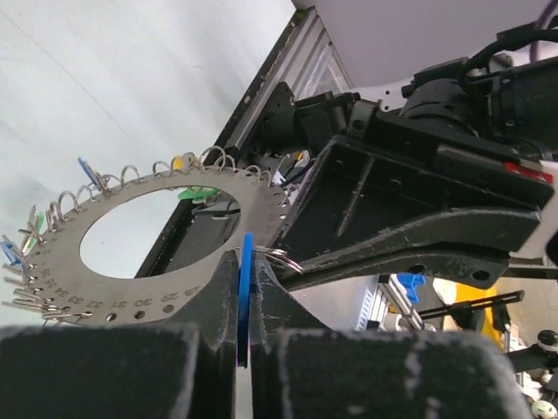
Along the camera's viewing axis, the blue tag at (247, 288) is 4 inches out.
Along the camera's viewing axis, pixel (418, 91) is 11 inches out.
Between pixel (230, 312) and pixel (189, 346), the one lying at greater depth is pixel (230, 312).
